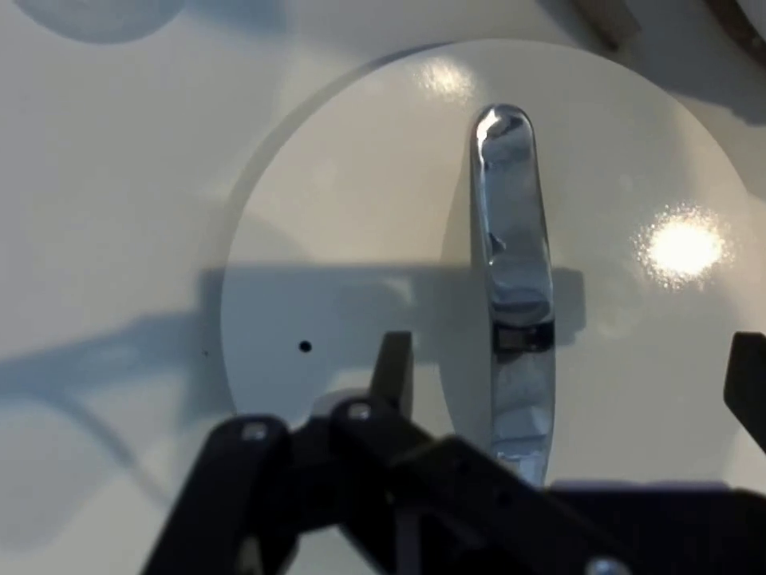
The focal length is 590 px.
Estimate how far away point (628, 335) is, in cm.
22.9
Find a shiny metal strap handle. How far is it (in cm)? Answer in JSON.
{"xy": [505, 170], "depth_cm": 20.0}
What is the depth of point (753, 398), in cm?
14.6
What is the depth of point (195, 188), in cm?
21.3
